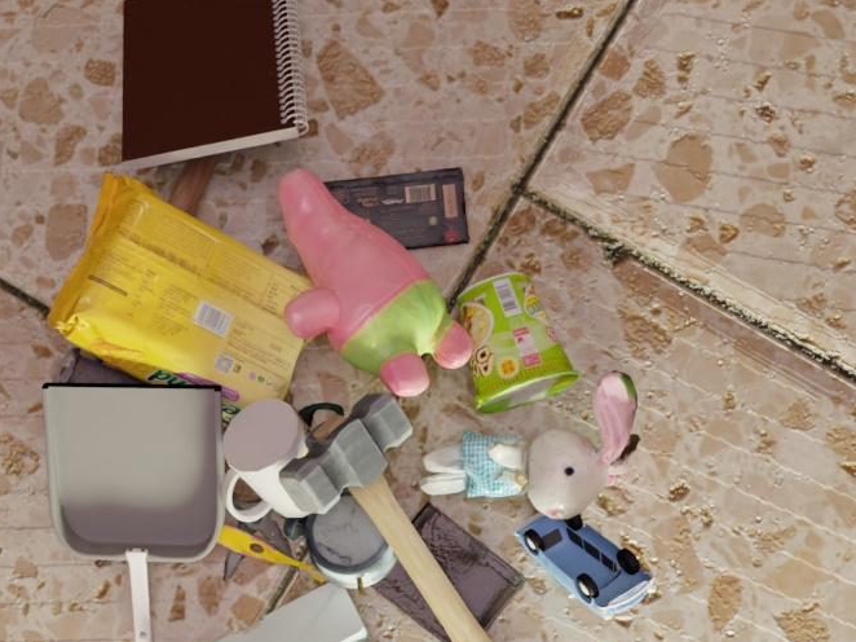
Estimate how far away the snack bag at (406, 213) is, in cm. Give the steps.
Edges: (326, 188), (462, 173)
True span parallel to the image plane ~ 13.2 cm
Apparent span = sqrt((462 - 326)**2 + (188 - 173)**2) = 137 px
Focal length ~ 1190 px
Distance = focal length * true span / apparent span = 1190 * 13.2 / 137 = 114.7 cm
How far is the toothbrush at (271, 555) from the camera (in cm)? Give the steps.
Edges: (218, 534), (325, 578)
True span parallel to the image plane ~ 11.0 cm
Apparent span = sqrt((325 - 218)**2 + (578 - 534)**2) = 116 px
Distance = focal length * true span / apparent span = 1190 * 11.0 / 116 = 112.8 cm
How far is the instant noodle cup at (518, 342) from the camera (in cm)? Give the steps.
Edges: (489, 277), (530, 403)
True span parallel to the image plane ~ 12.3 cm
Apparent span = sqrt((530 - 489)**2 + (403 - 277)**2) = 133 px
Distance = focal length * true span / apparent span = 1190 * 12.3 / 133 = 110.1 cm
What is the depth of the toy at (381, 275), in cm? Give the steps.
Edges: (276, 192), (472, 348)
True span parallel to the image plane ~ 22.5 cm
Apparent span = sqrt((472 - 276)**2 + (348 - 192)**2) = 251 px
Distance = focal length * true span / apparent span = 1190 * 22.5 / 251 = 106.7 cm
